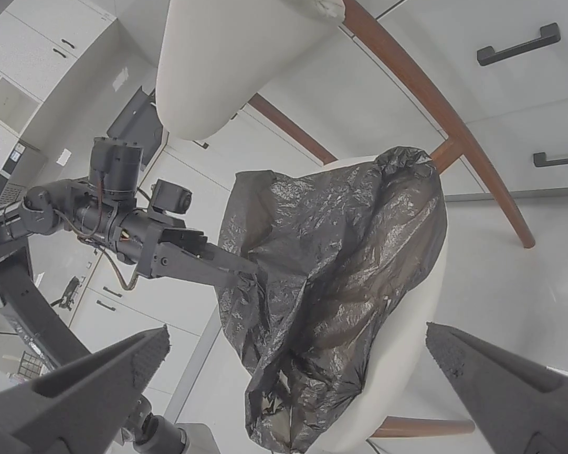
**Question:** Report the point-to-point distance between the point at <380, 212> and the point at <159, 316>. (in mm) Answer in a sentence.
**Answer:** The point at <380, 212> and the point at <159, 316> are 1384mm apart.

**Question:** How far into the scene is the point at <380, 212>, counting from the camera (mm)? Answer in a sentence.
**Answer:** From the viewpoint of this photo, the point at <380, 212> is 285mm away.

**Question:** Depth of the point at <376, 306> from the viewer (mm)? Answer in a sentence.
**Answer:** Seen from the camera, the point at <376, 306> lies at a depth of 227mm.

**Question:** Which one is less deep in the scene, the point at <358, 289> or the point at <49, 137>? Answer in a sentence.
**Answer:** Out of the point at <358, 289> and the point at <49, 137>, closest to the camera is the point at <358, 289>.

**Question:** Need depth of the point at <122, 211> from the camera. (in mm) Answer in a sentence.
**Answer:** The distance between the lens and the point at <122, 211> is 243mm.

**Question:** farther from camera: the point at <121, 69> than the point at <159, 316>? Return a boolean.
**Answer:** True

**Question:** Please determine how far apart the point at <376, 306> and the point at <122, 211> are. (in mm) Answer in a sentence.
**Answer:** distance from the point at <376, 306> to the point at <122, 211> is roughly 252mm

